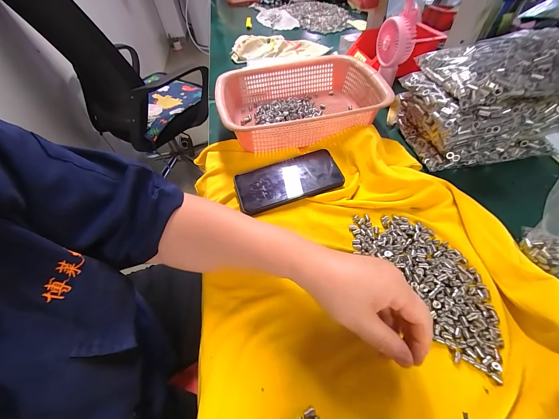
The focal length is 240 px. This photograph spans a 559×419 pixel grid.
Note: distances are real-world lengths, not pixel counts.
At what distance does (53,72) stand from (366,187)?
1.385 m

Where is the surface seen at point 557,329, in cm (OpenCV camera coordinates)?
(24.9, 10.7, 21.1)

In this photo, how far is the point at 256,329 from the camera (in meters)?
0.257

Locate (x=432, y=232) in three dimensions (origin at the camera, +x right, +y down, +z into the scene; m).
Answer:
(0.205, 0.031, 0.317)

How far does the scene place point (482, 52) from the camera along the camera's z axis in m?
0.331

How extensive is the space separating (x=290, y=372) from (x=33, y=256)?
0.229 meters

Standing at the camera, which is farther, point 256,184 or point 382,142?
point 382,142

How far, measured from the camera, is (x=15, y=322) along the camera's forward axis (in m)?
0.143

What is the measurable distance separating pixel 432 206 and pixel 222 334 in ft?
1.062

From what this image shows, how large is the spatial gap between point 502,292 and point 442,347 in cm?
10.1

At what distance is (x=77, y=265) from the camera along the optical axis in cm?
17.5

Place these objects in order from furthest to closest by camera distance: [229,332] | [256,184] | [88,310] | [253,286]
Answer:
[256,184] > [253,286] > [229,332] > [88,310]

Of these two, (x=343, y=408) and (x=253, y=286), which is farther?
(x=253, y=286)

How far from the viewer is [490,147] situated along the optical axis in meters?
0.367

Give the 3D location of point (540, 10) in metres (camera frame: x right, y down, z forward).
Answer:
(0.691, -0.527, 0.625)

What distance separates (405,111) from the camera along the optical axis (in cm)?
42.4

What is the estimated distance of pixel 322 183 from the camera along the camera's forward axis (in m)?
0.362

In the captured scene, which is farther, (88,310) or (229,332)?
(229,332)

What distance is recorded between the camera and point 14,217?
0.142 m

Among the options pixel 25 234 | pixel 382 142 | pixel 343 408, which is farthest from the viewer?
pixel 382 142

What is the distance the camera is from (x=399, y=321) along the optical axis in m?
0.214

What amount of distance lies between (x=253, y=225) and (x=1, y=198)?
0.175 metres

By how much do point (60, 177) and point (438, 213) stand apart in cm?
42.3
